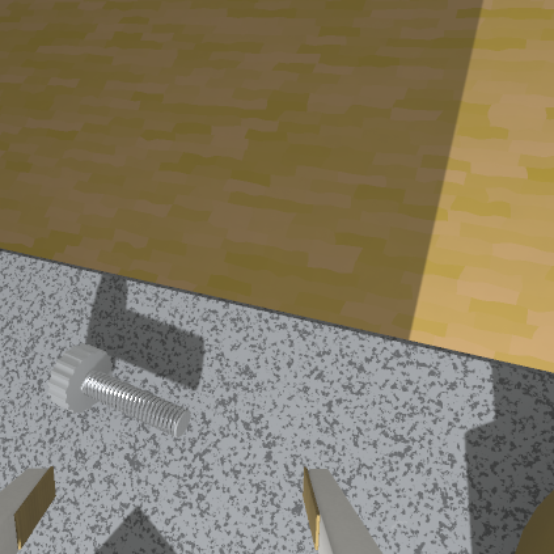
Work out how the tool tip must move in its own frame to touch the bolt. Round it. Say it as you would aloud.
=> Four centimetres left, one centimetre up and five centimetres forward
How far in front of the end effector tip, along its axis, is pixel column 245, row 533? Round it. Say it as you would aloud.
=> Three centimetres
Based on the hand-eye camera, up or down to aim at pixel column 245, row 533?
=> Down
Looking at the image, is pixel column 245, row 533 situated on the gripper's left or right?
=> Right
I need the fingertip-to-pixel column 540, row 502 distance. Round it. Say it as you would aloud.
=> Ten centimetres
